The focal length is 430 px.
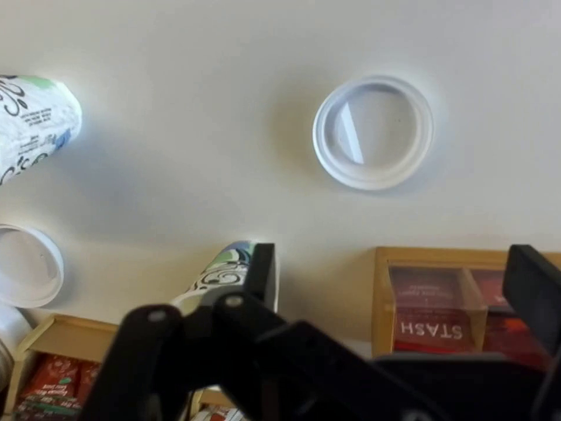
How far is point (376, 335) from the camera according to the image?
371mm

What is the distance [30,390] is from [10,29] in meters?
0.320

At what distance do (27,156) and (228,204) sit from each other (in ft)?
0.512

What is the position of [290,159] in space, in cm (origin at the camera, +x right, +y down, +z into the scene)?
(0.9, -4.4, 37.0)

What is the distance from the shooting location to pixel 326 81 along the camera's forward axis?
1.120ft

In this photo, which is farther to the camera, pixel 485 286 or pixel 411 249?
pixel 411 249

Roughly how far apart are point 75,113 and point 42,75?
0.042 meters

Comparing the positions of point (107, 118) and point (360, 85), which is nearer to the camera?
point (360, 85)

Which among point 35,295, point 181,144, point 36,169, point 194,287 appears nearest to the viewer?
point 194,287

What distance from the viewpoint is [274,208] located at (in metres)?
0.389

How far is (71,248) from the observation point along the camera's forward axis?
17.19 inches

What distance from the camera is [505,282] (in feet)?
0.509

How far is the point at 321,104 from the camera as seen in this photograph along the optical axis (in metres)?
0.345

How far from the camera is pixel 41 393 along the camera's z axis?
409 millimetres

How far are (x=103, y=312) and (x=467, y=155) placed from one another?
1.282ft

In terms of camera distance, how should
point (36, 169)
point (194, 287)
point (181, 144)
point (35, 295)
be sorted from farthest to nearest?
point (35, 295) > point (36, 169) > point (181, 144) > point (194, 287)

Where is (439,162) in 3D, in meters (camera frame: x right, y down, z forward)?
(0.133, -0.040, 0.352)

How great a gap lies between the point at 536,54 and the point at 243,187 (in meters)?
0.256

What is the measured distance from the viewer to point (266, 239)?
403 mm

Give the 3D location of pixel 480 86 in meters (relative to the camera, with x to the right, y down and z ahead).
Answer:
(0.155, -0.097, 0.325)

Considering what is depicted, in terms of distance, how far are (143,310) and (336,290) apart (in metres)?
0.320

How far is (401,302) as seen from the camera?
0.312 meters
